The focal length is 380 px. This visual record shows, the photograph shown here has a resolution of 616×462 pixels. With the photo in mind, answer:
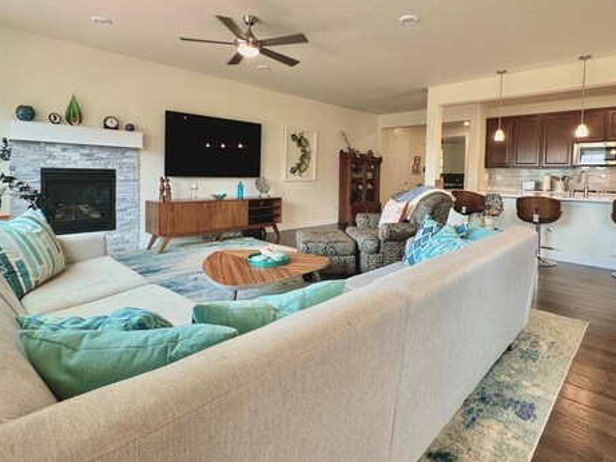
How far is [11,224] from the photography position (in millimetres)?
2270

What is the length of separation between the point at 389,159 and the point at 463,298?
8132mm

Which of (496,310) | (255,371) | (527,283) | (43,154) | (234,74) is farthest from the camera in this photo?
(234,74)

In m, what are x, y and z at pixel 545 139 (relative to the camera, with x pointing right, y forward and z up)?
(3.85, 5.86, 1.48)

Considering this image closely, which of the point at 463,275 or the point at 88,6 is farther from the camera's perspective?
the point at 88,6

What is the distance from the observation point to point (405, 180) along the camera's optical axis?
372 inches

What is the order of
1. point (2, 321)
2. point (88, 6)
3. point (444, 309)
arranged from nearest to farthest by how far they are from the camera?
point (2, 321)
point (444, 309)
point (88, 6)

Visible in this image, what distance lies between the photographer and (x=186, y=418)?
0.61 metres

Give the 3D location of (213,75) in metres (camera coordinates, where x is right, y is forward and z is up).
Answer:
(-1.46, 5.79, 2.42)

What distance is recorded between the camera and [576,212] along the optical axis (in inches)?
186

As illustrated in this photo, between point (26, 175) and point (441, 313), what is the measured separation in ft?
16.0

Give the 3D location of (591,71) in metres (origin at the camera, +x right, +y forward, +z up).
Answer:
(3.40, 4.29, 1.91)

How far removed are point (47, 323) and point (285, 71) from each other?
5.09m

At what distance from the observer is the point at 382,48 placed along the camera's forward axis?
4.20 meters

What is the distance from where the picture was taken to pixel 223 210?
18.6 ft

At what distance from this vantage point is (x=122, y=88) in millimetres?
4981

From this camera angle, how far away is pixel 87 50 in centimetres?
463

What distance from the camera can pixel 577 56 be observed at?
417cm

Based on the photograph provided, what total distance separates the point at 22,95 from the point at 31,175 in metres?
0.90

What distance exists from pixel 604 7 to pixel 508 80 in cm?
204

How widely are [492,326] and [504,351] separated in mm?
608

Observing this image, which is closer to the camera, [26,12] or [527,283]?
[527,283]

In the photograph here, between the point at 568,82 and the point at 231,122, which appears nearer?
the point at 568,82
